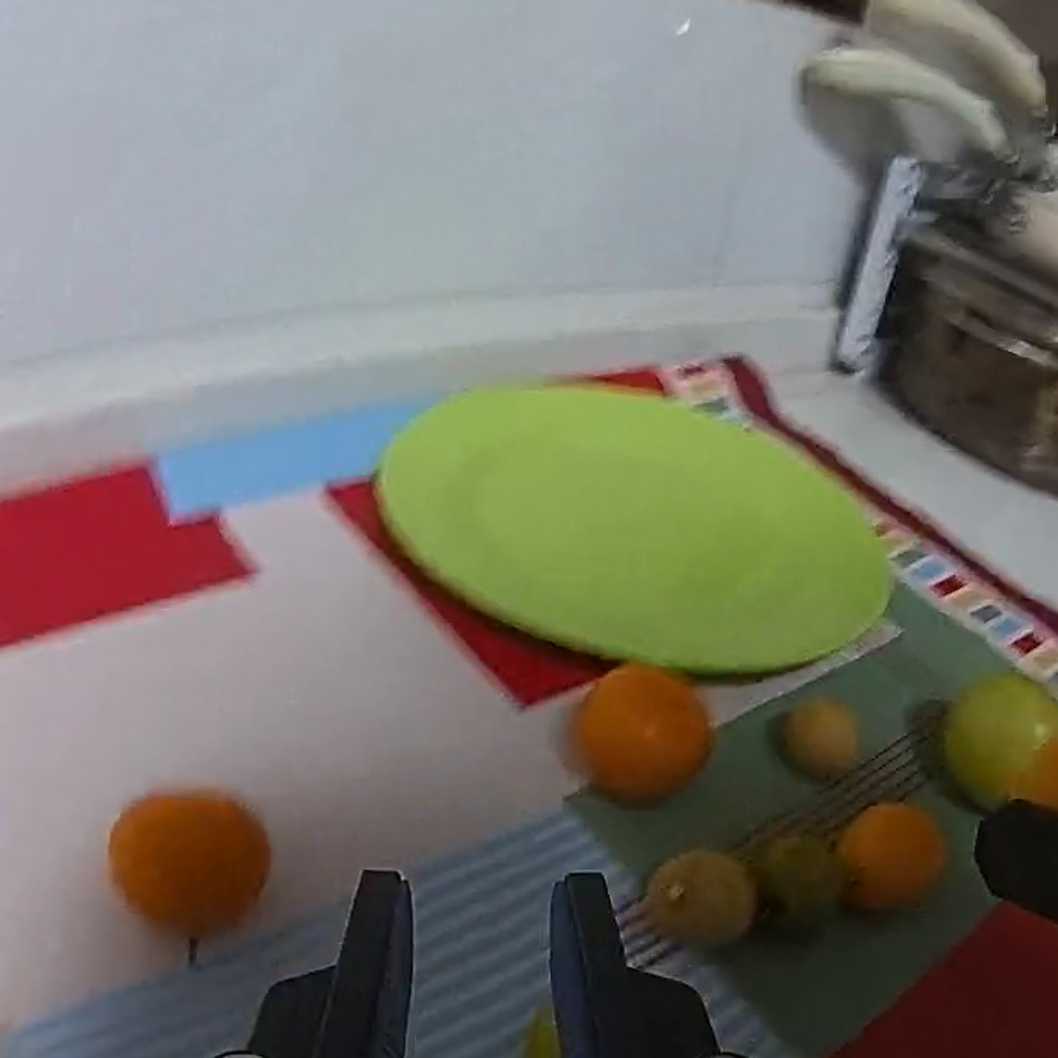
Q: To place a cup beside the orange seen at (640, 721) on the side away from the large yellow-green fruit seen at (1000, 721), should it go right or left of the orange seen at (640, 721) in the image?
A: Left
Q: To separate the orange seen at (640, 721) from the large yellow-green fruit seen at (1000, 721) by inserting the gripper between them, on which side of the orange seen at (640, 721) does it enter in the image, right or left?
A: Right
